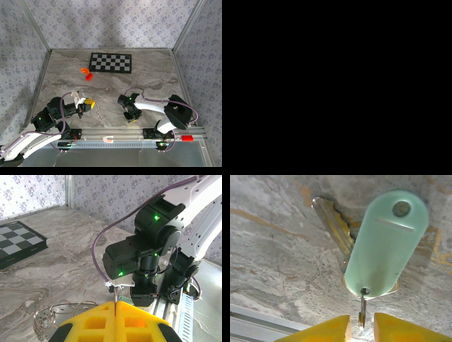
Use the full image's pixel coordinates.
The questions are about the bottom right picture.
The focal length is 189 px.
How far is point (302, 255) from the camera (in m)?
0.081
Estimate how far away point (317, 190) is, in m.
0.062
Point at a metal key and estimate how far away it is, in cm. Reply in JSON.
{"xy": [332, 225], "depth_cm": 6.9}
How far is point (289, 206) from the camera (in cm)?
6.7
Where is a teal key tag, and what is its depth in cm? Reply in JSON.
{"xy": [386, 249], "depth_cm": 7.3}
